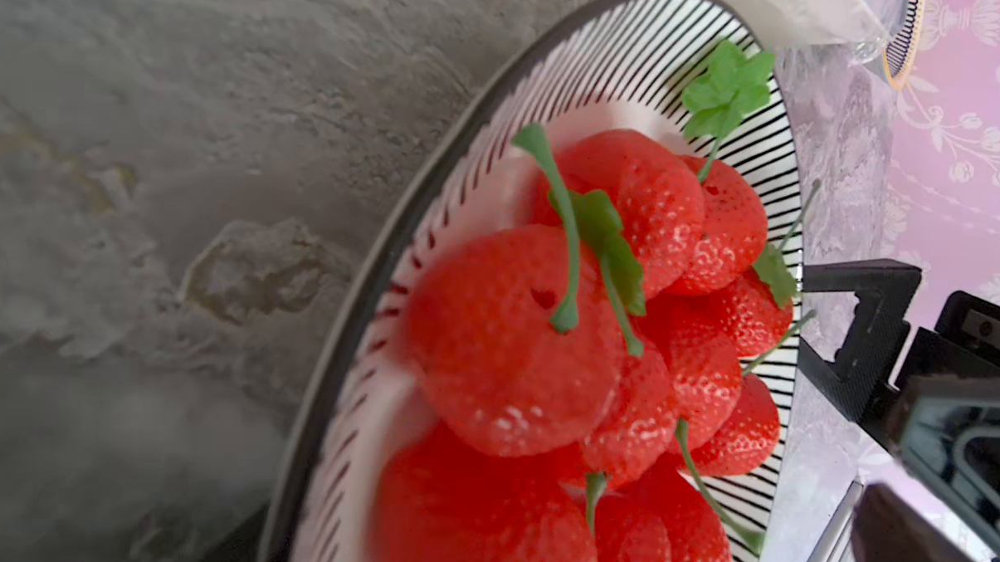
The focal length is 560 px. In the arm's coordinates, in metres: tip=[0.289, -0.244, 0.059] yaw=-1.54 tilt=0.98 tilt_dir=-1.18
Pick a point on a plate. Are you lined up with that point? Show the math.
Plate: pixel (608, 70)
Going straight down, the gripper lands at: (584, 514)
Error right in the picture ~ 0.039 m
Error up in the picture ~ 0.072 m
Picture right, in the arm's axes = (cos(yaw), sin(yaw)) = (cos(-1.54), sin(-1.54)) = (0.031, -1.000)
Picture up, in the arm's axes = (-sin(yaw), cos(yaw)) = (1.000, 0.031)
Move = error right * picture right + error up * picture up = 0.039 * (0.031, -1.000) + 0.072 * (1.000, 0.031) = (0.073, -0.037) m
Goal = tip + move = (0.289, -0.244) + (0.073, -0.037) = (0.362, -0.281) m
Distance to move = sqrt(0.073**2 + (-0.037)**2) = 0.082 m
Lined up (within 0.02 m)? 0.082 >= 0.02, so no
